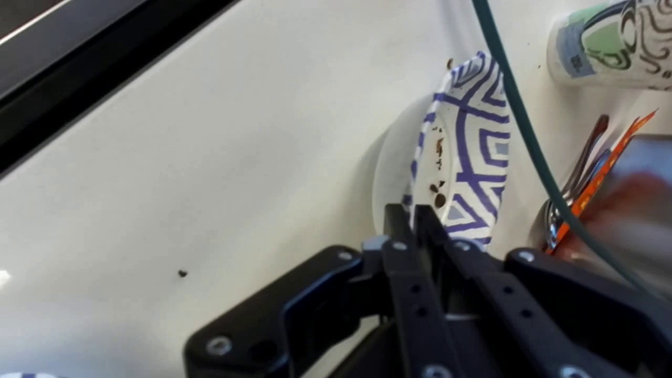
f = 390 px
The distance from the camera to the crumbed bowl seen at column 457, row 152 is 25 centimetres.
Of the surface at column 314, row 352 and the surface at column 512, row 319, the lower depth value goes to the surface at column 512, row 319.
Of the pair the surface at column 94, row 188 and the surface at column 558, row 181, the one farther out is the surface at column 558, row 181.
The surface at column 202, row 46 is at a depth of 17 centimetres.
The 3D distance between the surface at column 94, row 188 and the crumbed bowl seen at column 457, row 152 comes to 20 centimetres.
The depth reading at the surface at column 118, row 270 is 17 centimetres.
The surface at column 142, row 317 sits 18 centimetres from the camera.
